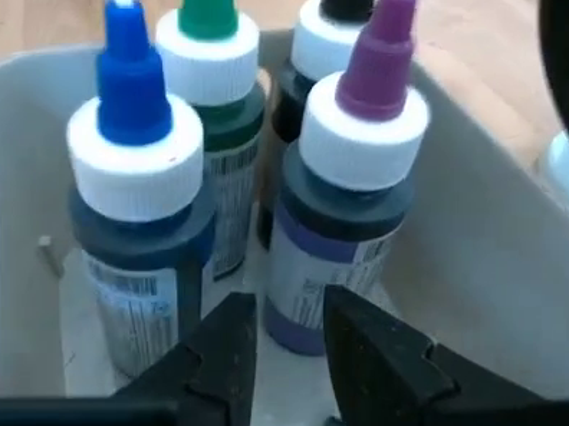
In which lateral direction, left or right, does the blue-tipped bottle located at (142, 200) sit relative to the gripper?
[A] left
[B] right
[A] left
